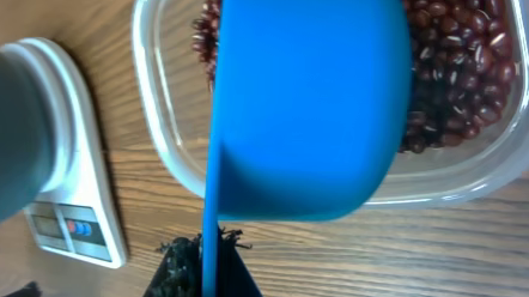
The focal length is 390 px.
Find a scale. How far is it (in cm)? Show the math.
Position in the image: (70, 213)
Endpoints: (31, 38), (82, 260)
Size in pixels = sqrt((82 - 31)^2 + (260 - 38)^2) = 228 px
True size ≈ 21.8 cm
Distance from the camera = focal length * true size / size in pixels = 390 * 21.8 / 228 = 37.3 cm
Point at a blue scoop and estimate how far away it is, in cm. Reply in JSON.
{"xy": [312, 92], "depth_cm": 9.6}
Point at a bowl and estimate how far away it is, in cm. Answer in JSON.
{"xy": [453, 177], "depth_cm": 12.4}
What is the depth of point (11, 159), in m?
0.286
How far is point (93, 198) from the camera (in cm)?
33.9
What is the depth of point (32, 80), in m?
0.323
